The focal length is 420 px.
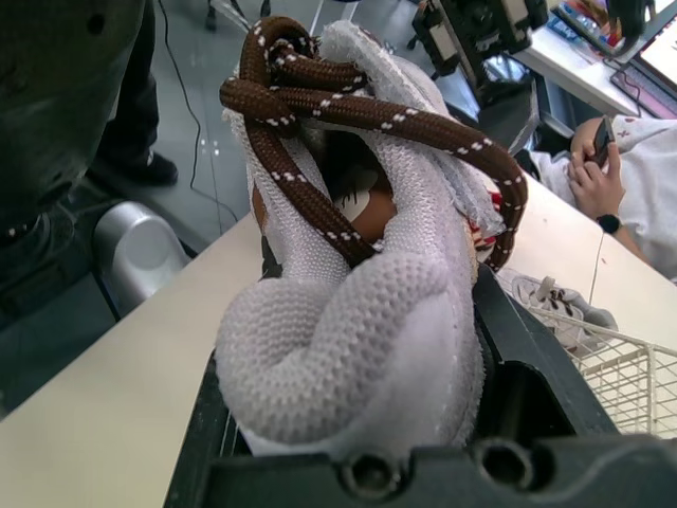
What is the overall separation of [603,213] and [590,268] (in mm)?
331

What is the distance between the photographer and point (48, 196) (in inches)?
10.91

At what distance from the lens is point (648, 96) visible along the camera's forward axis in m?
1.118

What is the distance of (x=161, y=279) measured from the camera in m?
0.494

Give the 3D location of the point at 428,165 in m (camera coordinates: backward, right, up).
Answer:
(-0.068, 0.015, 0.015)

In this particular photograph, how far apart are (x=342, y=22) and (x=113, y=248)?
1.449ft

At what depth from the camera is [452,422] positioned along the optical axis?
64mm

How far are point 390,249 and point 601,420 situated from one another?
3.9cm

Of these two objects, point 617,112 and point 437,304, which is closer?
point 437,304

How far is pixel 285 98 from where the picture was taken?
7.2 centimetres

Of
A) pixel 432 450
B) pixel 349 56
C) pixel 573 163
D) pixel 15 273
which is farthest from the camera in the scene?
pixel 573 163

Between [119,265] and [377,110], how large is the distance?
46.5 centimetres

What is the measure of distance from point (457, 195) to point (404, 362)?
0.030 m

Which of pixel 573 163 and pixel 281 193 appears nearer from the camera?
pixel 281 193

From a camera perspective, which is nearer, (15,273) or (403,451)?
(403,451)

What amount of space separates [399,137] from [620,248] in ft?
2.276

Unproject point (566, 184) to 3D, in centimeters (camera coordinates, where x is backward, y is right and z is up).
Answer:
(-89.8, 49.6, 15.2)

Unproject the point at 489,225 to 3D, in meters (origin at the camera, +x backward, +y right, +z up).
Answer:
(-0.073, 0.027, 0.005)

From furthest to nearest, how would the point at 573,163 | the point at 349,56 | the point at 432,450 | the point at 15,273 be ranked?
the point at 573,163 → the point at 15,273 → the point at 349,56 → the point at 432,450

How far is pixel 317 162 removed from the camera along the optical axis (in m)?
0.078

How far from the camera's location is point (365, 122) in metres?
0.069

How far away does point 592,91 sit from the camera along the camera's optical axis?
3.455 ft

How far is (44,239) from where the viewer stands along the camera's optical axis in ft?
1.195
